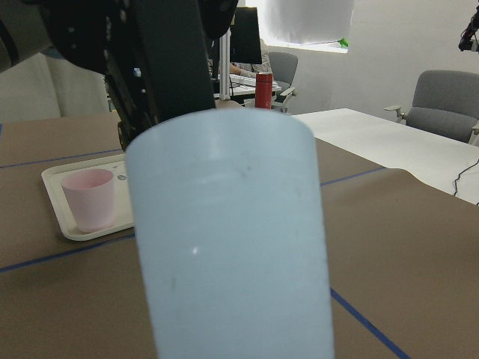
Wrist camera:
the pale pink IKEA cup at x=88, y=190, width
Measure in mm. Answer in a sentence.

The physical width of the pale pink IKEA cup at x=88, y=190 comes out to 65 mm.

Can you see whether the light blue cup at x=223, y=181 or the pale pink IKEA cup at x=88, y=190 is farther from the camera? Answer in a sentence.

Comparing the pale pink IKEA cup at x=88, y=190 and the light blue cup at x=223, y=181, the more distant object is the pale pink IKEA cup.

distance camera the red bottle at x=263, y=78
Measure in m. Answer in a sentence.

The red bottle at x=263, y=78 appears at a camera distance of 1.294 m.

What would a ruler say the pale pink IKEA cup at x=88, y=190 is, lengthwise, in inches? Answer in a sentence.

In the real world, the longest dimension of the pale pink IKEA cup at x=88, y=190 is about 4.0 in.

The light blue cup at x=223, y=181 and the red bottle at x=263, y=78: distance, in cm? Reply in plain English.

Straight-line distance, the light blue cup at x=223, y=181 to the red bottle at x=263, y=78: 125.5 cm.

